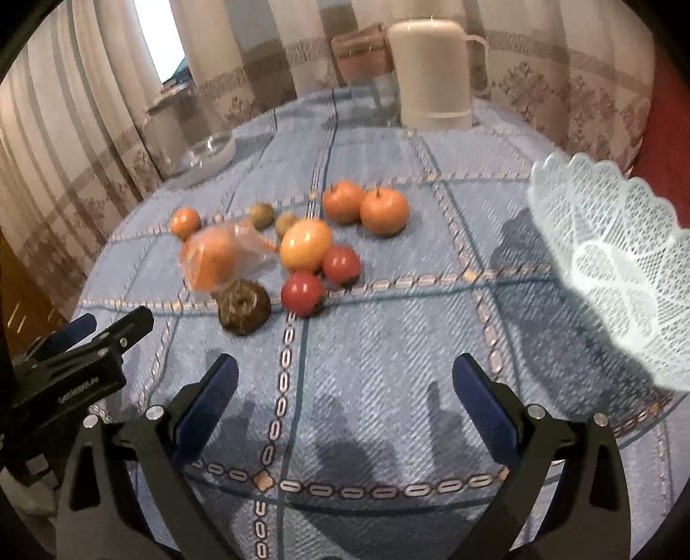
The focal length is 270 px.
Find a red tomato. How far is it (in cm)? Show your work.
Position in the image: (303, 293)
Edge pixels: (284, 282), (321, 306)
Apparent span = √((321 − 284)² + (306 − 282)²) = 44 px
Physical span ≈ 3.0 cm
Depth = focal length × physical span ÷ apparent span = 270 × 3.0 ÷ 44 = 18.4 cm
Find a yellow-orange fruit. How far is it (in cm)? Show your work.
Position in the image: (306, 244)
Edge pixels: (283, 234), (324, 255)
Apparent span = √((324 − 283)² + (255 − 234)²) = 46 px
Physical span ≈ 3.5 cm
Depth = focal length × physical span ÷ apparent span = 270 × 3.5 ÷ 46 = 20.5 cm
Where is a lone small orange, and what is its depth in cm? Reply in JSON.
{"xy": [186, 222], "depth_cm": 28.2}
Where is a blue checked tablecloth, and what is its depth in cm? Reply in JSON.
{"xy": [388, 345], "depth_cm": 15.4}
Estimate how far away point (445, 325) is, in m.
0.152
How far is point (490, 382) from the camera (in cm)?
7.8
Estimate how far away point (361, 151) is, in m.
0.316
